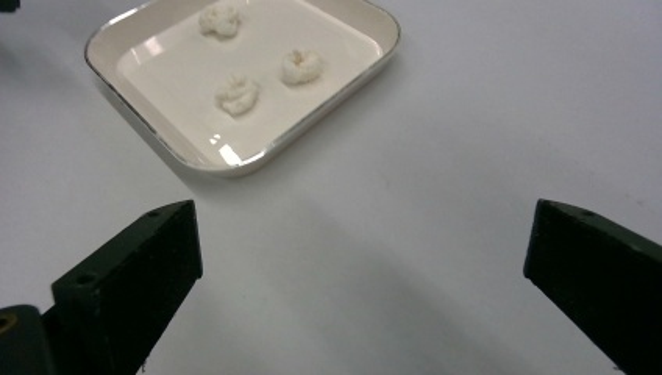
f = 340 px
> Tell me whether the spot at pixel (131, 177) is closer to the camera than the tray located at (180, 71). Yes or no?
Yes
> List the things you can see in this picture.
A shallow tray holding three small white puffy pieces sits on a white surface, with two black gripper fingers at the edges.
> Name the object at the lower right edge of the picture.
A black gripper finger
> Estimate the distance from the camera to the spot at pixel (94, 336). Report lengths in meters. A rough figure will do. Tell me briefly.
0.06 meters or so.
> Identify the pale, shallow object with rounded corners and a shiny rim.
It is a tray.
